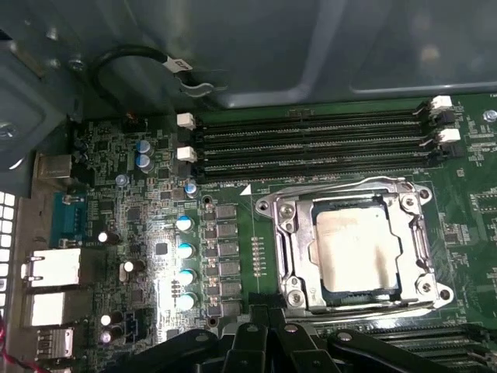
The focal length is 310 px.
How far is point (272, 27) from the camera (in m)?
0.137
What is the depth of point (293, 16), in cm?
13.1
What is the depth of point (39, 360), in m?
0.148
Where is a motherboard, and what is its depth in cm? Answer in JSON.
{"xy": [344, 215], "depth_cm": 17.0}
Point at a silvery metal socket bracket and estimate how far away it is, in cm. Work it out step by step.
Pixel: (351, 238)
Edges: (277, 259), (427, 242)
Span in pixels = sqrt((427 - 277)^2 + (259 - 242)^2) = 151 px
Actual span ≈ 8.4 cm
Depth = focal length * actual span / span in pixels = 310 * 8.4 / 151 = 17.2 cm
